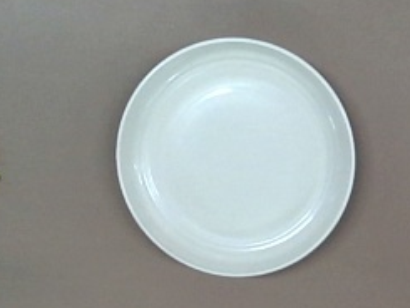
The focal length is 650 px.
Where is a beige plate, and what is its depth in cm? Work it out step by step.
Pixel: (235, 156)
Opposite edges: (116, 158), (355, 158)
Size in pixels = 355 - 116 = 239 px
True size ≈ 20.0 cm
Distance from the camera = focal length × true size / size in pixels = 650 × 20.0 / 239 = 54.4 cm
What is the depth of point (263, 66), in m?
0.534
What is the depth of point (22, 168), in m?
0.573
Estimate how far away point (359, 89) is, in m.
0.545
